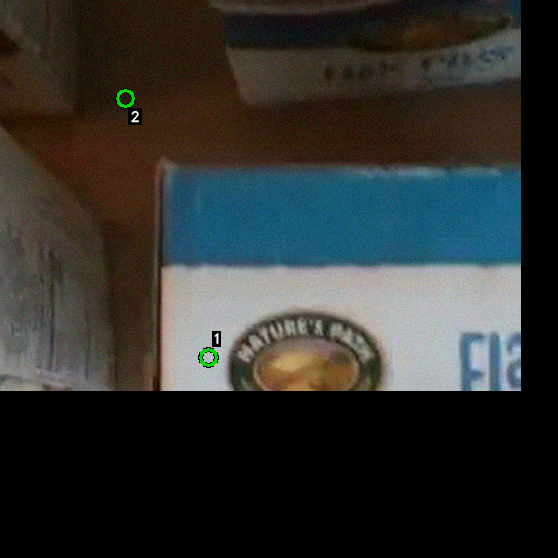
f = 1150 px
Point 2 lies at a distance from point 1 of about 23 cm.
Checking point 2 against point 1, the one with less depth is point 1.
